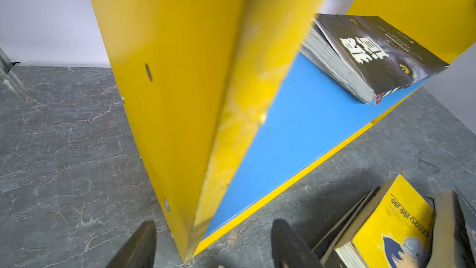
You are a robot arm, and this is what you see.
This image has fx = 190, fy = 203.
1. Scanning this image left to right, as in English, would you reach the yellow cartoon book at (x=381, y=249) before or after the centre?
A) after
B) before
A
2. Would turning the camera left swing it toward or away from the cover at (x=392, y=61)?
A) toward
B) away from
B
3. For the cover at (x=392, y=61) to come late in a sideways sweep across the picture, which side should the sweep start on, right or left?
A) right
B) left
B
